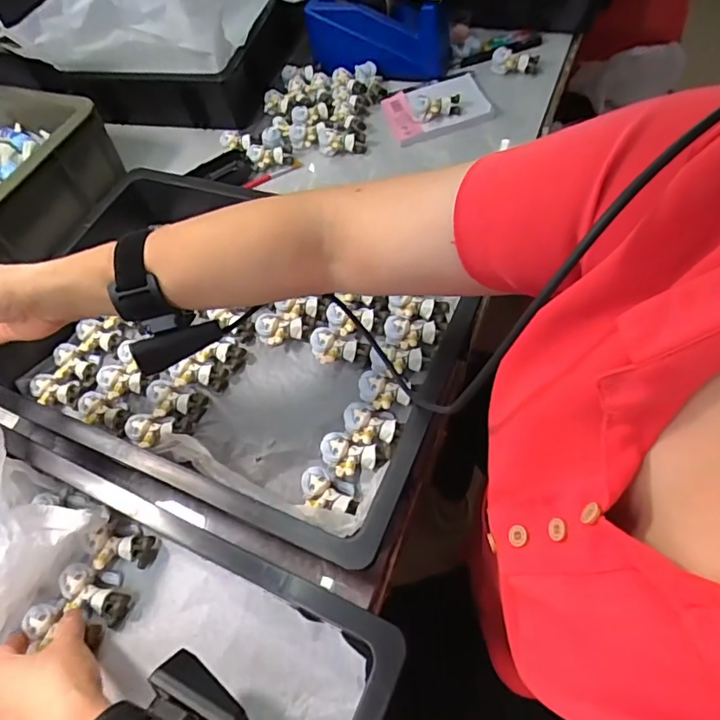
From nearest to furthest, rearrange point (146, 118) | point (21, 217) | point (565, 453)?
point (565, 453) → point (21, 217) → point (146, 118)

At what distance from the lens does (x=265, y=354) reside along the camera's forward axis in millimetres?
529

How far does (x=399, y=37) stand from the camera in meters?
0.536

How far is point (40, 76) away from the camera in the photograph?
26.43 inches

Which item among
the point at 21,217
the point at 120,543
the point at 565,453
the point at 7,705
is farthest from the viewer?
the point at 21,217

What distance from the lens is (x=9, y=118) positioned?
661mm

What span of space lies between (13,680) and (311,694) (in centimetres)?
19.2

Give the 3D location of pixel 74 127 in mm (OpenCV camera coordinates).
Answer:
(-316, -257, 574)

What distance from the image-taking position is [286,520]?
36.5 cm

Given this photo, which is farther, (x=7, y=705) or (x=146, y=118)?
(x=146, y=118)

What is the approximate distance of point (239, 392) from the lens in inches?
20.07

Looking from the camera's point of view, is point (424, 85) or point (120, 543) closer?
point (120, 543)

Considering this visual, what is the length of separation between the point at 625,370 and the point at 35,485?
0.469m

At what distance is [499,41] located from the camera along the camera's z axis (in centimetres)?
58.9

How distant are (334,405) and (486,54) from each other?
17.50 inches

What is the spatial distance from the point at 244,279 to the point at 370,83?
362mm

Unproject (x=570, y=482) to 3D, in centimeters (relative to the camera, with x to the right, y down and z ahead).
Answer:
(10.9, 6.4, 27.0)

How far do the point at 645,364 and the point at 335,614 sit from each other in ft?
0.764

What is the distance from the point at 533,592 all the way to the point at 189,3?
0.600 metres

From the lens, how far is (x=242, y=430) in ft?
1.570

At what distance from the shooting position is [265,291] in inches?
14.70

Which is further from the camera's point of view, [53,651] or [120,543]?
[120,543]

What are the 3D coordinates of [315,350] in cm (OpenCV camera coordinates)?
(-4.4, -0.9, 50.8)
